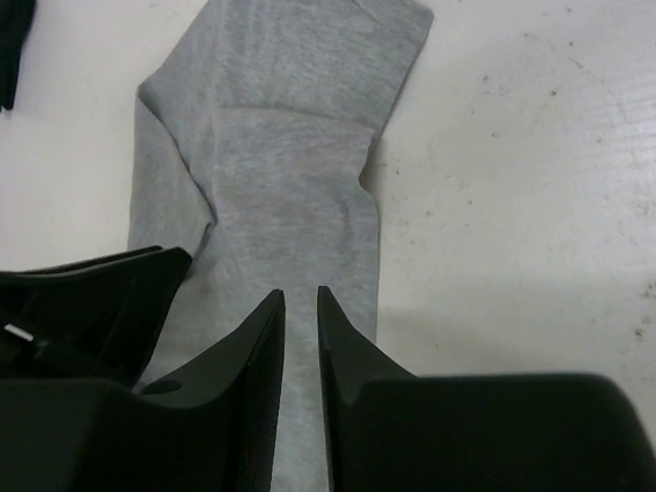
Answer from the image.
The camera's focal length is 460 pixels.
Along the camera's viewing axis, the spot at pixel (452,404) is 3.3 cm out.
Along the camera's viewing axis, the spot at pixel (427,1) is 19.8 cm out.
Along the camera's viewing axis, the spot at pixel (41,241) is 48.6 cm out.
Along the camera's viewing axis, the spot at pixel (605,368) is 15.8 cm out.
Along the camera's viewing axis, the spot at pixel (610,188) is 15.7 cm out.
Along the camera's viewing axis, the spot at pixel (253,190) is 23.9 cm out.
The estimated distance from the spot at pixel (253,190) to the spot at pixel (605,368) is 17.2 cm.
